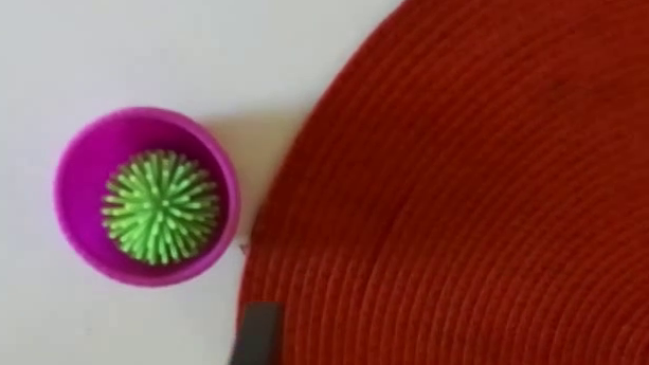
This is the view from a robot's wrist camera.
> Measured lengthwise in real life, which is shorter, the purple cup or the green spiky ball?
The green spiky ball.
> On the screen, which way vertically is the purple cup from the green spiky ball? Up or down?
Up.
